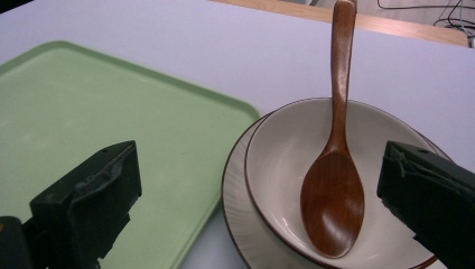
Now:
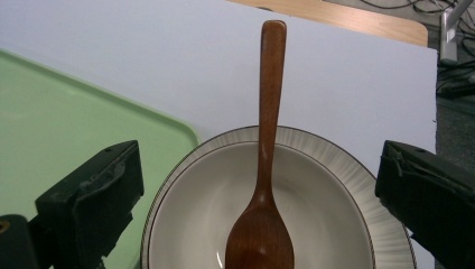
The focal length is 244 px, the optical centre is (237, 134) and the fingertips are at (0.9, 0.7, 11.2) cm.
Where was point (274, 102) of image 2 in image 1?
[346, 64]
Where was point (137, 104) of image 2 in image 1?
[201, 87]
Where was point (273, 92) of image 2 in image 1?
[345, 55]
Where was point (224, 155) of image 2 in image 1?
[300, 108]
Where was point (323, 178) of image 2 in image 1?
[394, 129]
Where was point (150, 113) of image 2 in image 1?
[213, 95]
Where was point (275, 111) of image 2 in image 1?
[346, 71]
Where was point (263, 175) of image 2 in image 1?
[338, 123]
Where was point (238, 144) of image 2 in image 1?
[313, 98]
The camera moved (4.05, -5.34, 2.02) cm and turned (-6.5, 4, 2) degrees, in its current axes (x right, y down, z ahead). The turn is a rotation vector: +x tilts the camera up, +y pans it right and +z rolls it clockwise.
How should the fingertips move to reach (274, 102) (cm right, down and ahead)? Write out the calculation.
In image 1: (346, 64)
Lens distortion: small
Corrected for the turn = (346, 64) rotated by (6.5, -4, -2) degrees = (327, 32)
Shift in y = 32 - 102 = -70 px
Pixels from centre = 32 - 134 = -102 px
Depth = (focal length * move down - pixels from centre * move ahead) / shift = (244 * (-5.34) - (-102) * 2.02) / (-70) = (-1302.96 - (-206.04)) / (-70) = -1096.92 / (-70) = 15.7 cm
Right of the camera = (x - centre x) * depth / focal length = (274 - 237) * 15.7 / 244 = 2.4 cm
Down from the camera = (y - centre y) * depth / focal length = (102 - 134) * 15.7 / 244 = -2.1 cm
From the fingertips = (right, down, depth) - fingertips = (2.4, -2.1, 15.7) - (0.9, 0.7, 11.2) = (1.5, -2.8, 4.5) cm
If I closed now, would that point be between the fingertips? no
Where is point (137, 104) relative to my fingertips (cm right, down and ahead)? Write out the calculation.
In image 1: (201, 87)
Lens distortion: small
Corrected for the turn = (201, 87) rotated by (6.5, -4, -2) degrees = (180, 58)
Shift in y = 58 - 104 = -46 px
Pixels from centre = 58 - 134 = -76 px
Depth = (focal length * move down - pixels from centre * move ahead) / shift = (244 * (-5.34) - (-76) * 2.02) / (-46) = (-1302.96 - (-153.52)) / (-46) = -1149.44 / (-46) = 25.0 cm
Right of the camera = (x - centre x) * depth / focal length = (137 - 237) * 25.0 / 244 = -10.2 cm
Down from the camera = (y - centre y) * depth / focal length = (104 - 134) * 25.0 / 244 = -3.1 cm
From the fingertips = (right, down, depth) - fingertips = (-10.2, -3.1, 25.0) - (0.9, 0.7, 11.2) = (-11.1, -3.8, 13.8) cm
If I closed now, would that point be between the fingertips? no
